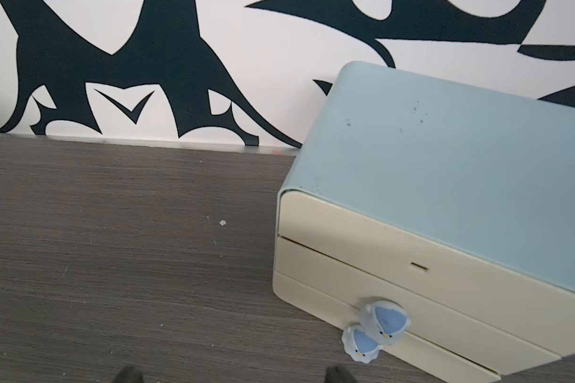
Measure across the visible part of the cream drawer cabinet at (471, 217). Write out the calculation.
Real span ~ 20.8 cm
Endpoints: (437, 377), (499, 93)
Span in the image = sqrt((499 - 437)**2 + (377 - 93)**2) = 291 px
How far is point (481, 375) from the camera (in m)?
0.227
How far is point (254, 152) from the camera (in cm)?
43.9
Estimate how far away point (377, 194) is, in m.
0.181
